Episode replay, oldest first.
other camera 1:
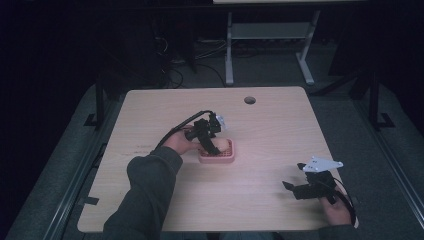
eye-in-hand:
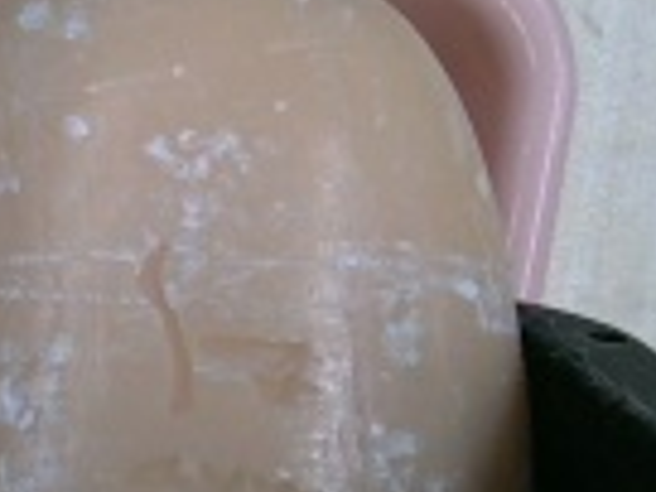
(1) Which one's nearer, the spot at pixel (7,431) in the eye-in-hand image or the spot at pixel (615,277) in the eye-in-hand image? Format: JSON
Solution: {"answer": "spot at pixel (7,431) in the eye-in-hand image"}
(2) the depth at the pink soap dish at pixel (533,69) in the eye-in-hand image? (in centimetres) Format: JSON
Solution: {"answer_cm": 13.0}
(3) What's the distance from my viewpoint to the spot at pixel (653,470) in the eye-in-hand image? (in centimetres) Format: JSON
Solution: {"answer_cm": 7.9}
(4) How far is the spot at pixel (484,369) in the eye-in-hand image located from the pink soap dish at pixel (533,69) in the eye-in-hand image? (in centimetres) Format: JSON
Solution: {"answer_cm": 5.5}
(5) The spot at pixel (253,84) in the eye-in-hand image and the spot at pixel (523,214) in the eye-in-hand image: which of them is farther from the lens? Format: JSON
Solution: {"answer": "spot at pixel (523,214) in the eye-in-hand image"}
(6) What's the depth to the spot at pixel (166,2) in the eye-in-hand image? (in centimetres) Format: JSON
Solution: {"answer_cm": 8.4}
